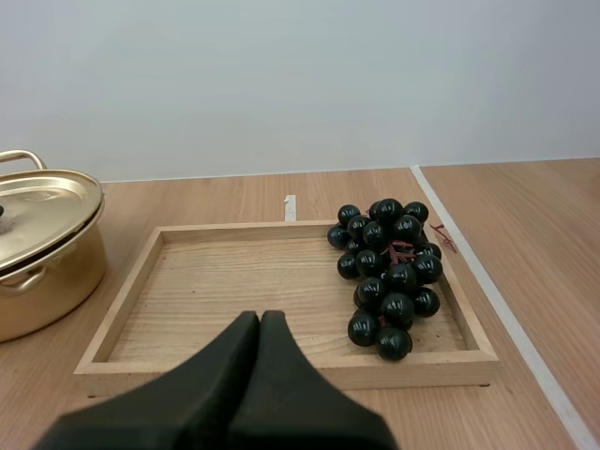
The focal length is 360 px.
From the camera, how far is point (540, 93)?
429mm

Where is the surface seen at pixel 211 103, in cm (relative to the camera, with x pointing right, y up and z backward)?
(-10.8, 14.8, -42.9)

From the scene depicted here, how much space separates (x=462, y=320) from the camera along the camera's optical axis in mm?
249

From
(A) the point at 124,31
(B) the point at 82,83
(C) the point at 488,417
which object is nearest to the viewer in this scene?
(C) the point at 488,417

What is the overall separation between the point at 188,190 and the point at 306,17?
24.1cm

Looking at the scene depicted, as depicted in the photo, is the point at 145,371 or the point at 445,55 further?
the point at 445,55

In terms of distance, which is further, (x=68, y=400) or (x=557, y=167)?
(x=557, y=167)

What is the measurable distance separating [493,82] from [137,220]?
0.440 m

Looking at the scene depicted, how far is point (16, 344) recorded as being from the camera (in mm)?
272

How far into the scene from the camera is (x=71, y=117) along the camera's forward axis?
1.426 feet

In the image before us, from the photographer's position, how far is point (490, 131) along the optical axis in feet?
1.496

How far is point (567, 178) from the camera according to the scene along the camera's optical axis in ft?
1.430

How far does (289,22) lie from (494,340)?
0.356 m

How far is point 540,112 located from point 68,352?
550 mm

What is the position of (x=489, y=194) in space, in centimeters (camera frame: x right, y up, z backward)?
(21.5, 3.9, -41.5)

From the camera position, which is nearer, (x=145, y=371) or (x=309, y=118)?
(x=145, y=371)

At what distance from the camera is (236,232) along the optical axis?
346mm

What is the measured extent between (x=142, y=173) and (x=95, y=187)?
0.551 feet

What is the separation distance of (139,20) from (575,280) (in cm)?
48.2

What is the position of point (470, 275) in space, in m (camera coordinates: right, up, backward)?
(0.144, -0.040, -0.310)

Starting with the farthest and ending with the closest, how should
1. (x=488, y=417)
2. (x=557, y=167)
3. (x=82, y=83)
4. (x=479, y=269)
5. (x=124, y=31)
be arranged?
1. (x=557, y=167)
2. (x=82, y=83)
3. (x=124, y=31)
4. (x=479, y=269)
5. (x=488, y=417)

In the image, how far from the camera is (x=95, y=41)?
0.387 m

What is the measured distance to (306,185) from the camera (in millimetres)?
454
